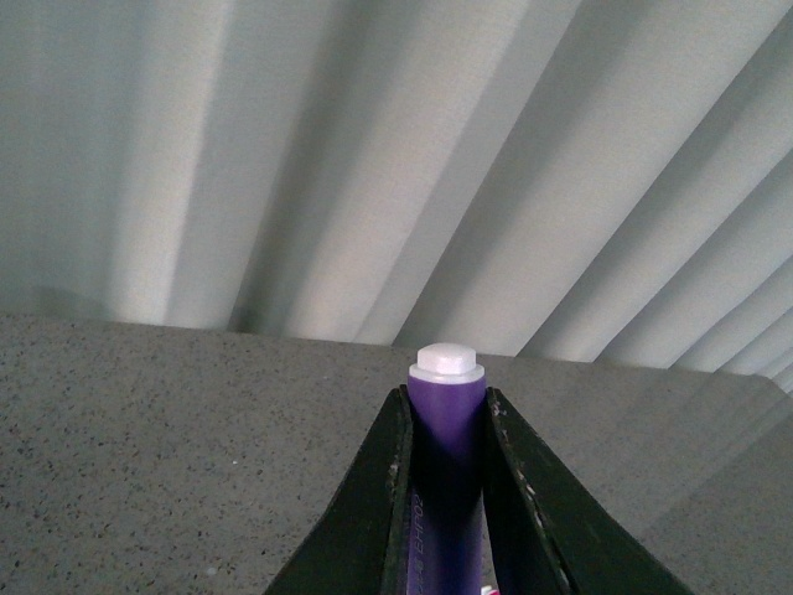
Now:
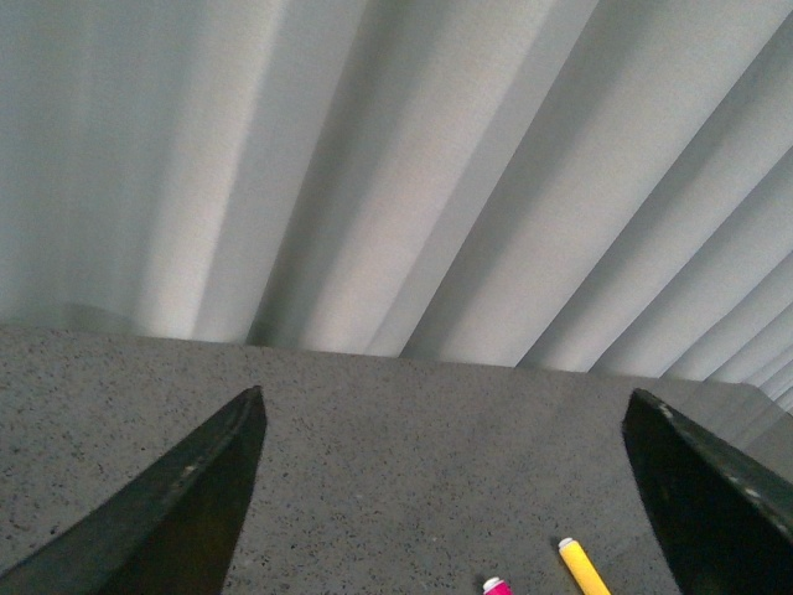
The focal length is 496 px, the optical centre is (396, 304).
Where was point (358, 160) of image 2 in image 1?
[343, 131]
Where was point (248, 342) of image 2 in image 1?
[229, 329]
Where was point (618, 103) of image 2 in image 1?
[629, 69]
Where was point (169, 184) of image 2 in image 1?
[133, 154]
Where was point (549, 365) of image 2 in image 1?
[552, 354]
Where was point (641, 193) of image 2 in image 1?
[652, 171]
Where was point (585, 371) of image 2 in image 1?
[590, 361]
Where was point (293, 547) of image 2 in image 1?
[263, 553]
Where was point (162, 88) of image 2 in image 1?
[121, 46]
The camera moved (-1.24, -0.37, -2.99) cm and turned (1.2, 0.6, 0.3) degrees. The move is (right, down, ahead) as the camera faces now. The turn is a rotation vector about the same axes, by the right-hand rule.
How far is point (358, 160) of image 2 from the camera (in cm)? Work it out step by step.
Same point in image 1: (343, 131)
Lens distortion: small
Without the rotation = (343, 131) rotated by (-1.2, -0.6, -0.3) degrees = (337, 143)
Disparity in x = 337 - 358 = -21 px
Pixels from centre = 337 - 396 = -59 px
Depth = (focal length * move right - pixels from centre * move ahead) / disparity = (496 * (-1.24) - (-59) * (-2.99)) / (-21) = (-615.04 - 176.41) / (-21) = -791.45 / (-21) = 37.7 cm
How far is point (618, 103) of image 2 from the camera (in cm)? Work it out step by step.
Same point in image 1: (629, 69)
Lens distortion: small
Without the rotation = (629, 69) rotated by (-1.2, -0.6, -0.3) degrees = (619, 82)
Disparity in y = 82 - 103 = -21 px
Pixels from centre = 82 - 304 = -222 px
Depth = (focal length * move down - pixels from centre * move ahead) / disparity = (496 * (-0.37) - (-222) * (-2.99)) / (-21) = (-183.52 - 663.78) / (-21) = -847.3 / (-21) = 40.3 cm
